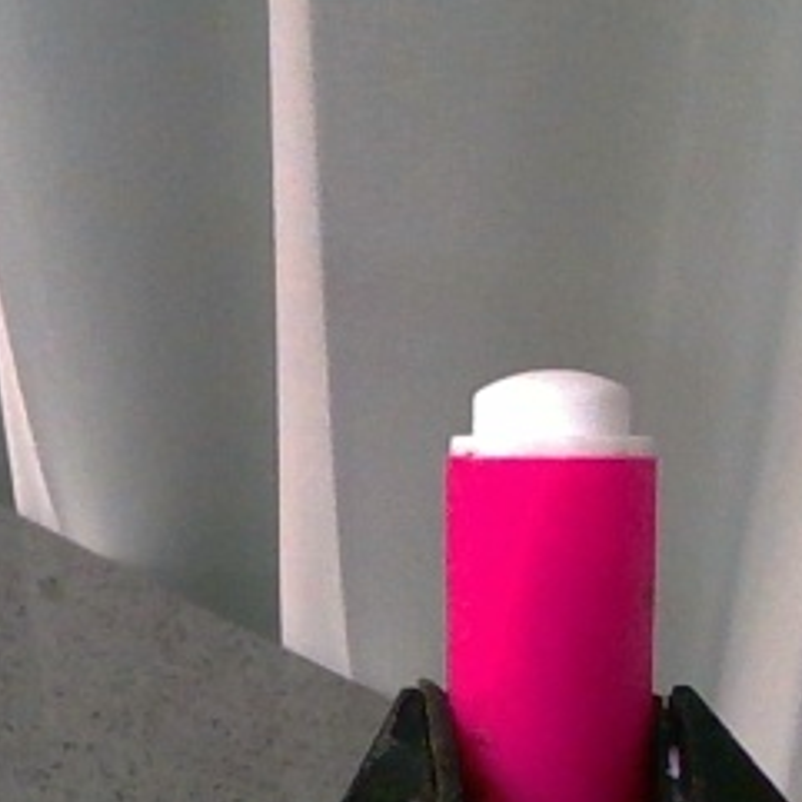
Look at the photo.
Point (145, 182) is 159 millimetres above the work surface.
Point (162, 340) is 96 millimetres above the work surface.
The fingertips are 234 millimetres off the work surface.
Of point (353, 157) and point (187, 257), point (353, 157) is higher.
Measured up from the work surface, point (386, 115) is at 204 millimetres.
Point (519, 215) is 177 millimetres above the work surface.
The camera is 301 millimetres above the work surface.
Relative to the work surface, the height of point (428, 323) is 142 millimetres.
